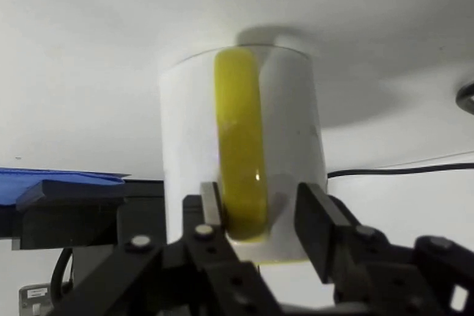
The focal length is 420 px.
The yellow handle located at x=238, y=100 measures 1.7 centimeters across.
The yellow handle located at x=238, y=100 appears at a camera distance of 16.8 centimeters.
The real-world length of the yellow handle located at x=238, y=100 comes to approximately 8.0 centimeters.
